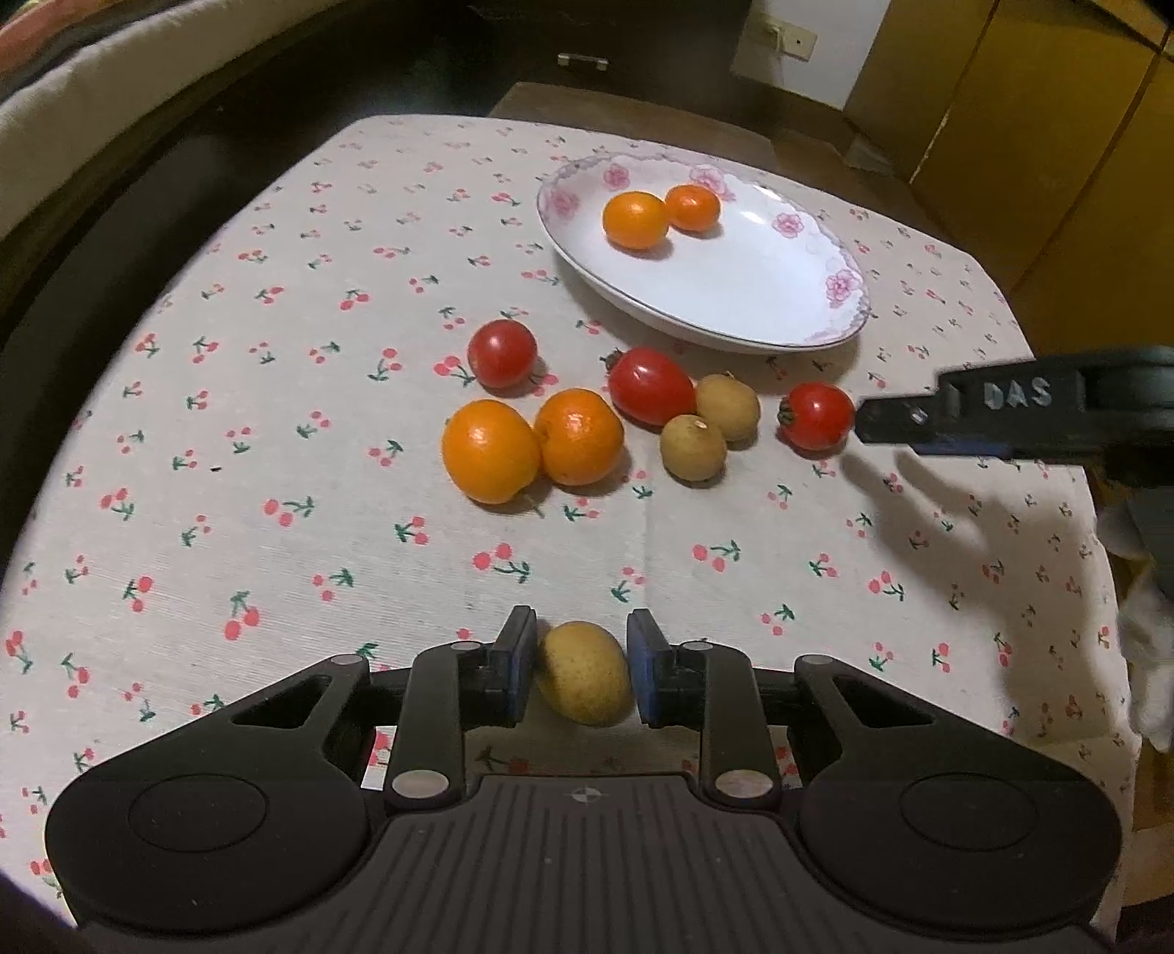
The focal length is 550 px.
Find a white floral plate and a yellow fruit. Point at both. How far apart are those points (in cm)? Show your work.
White floral plate: at (772, 279), depth ≈ 29.8 cm
Yellow fruit: at (580, 674), depth ≈ 14.0 cm
Gap in the image plane ≈ 21.0 cm
Depth gap = 29.8 - 14.0 = 15.8 cm
Straight-line distance = √(gap in the image plane² + depth gap²) = √(21.0² + 15.8²) = 26.3 cm
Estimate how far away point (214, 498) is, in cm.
17.7
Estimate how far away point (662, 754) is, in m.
0.16
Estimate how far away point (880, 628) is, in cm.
20.1
